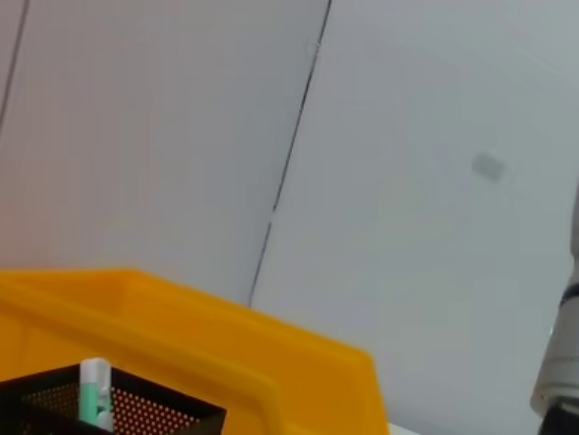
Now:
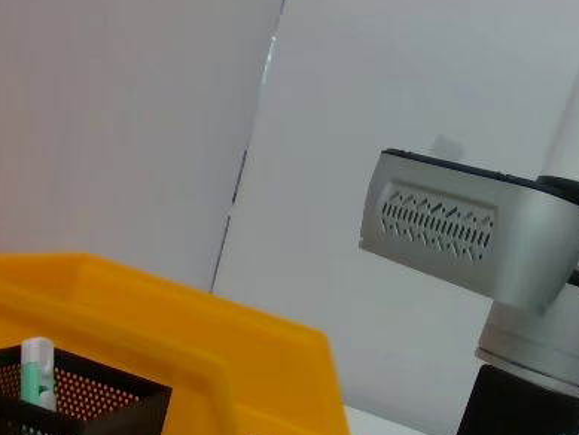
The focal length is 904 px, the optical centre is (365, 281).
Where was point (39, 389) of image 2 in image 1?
[97, 409]
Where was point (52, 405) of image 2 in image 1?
[110, 426]
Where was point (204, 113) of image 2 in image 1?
[248, 128]
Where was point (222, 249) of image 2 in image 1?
[262, 261]
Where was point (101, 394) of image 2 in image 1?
[158, 415]
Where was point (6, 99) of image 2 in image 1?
[61, 115]
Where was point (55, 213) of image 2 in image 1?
[104, 227]
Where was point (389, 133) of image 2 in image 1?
[430, 148]
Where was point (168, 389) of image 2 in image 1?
[223, 410]
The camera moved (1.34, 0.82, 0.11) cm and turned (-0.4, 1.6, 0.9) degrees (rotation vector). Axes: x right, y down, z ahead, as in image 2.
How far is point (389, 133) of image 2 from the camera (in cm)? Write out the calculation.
In image 1: (430, 148)
Lens distortion: small
With the camera's turn undone = (430, 148) rotated by (0.4, -1.6, -0.9) degrees = (403, 141)
Shift in x = 403 − 389 = 14 px
Pixels from centre = 403 − 365 = 38 px
Depth = (focal length × move right − pixels from centre × move ahead) ÷ shift = (904 × 1.34 − 38 × 0.11) ÷ 14 = (1211.36 − 4.18) ÷ 14 = 1207.18 ÷ 14 = 86.2 cm
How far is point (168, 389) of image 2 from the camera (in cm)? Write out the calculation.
In image 1: (223, 410)
Lens distortion: small
With the camera's turn undone = (223, 410) rotated by (0.4, -1.6, -0.9) degrees = (199, 407)
Shift in x = 199 − 168 = 31 px
Pixels from centre = 199 − 365 = -166 px
Depth = (focal length × move right − pixels from centre × move ahead) ÷ shift = (904 × 1.34 − (-166) × 0.11) ÷ 31 = (1211.36 − (-18.26)) ÷ 31 = 1229.62 ÷ 31 = 39.7 cm
